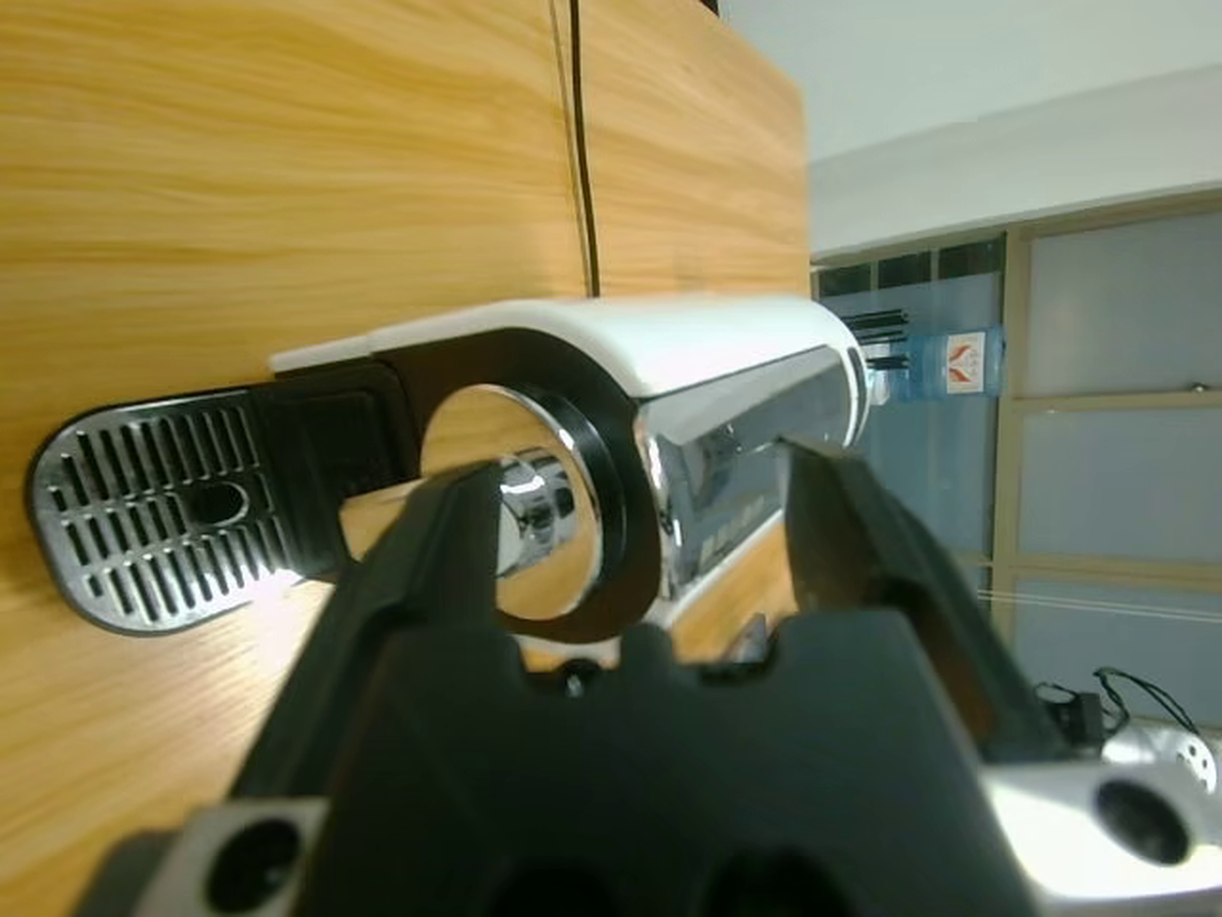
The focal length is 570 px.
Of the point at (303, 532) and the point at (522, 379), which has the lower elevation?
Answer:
The point at (303, 532).
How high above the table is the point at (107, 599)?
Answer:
Roughly 1.0 inches.
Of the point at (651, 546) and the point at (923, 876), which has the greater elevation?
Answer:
The point at (923, 876).
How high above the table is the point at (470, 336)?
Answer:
Roughly 6.0 inches.
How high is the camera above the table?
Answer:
Roughly 10.9 inches.
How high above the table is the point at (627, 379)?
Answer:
Roughly 8.0 inches.
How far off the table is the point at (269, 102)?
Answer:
Roughly 0.0 inches.
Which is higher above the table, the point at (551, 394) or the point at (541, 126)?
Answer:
The point at (551, 394).
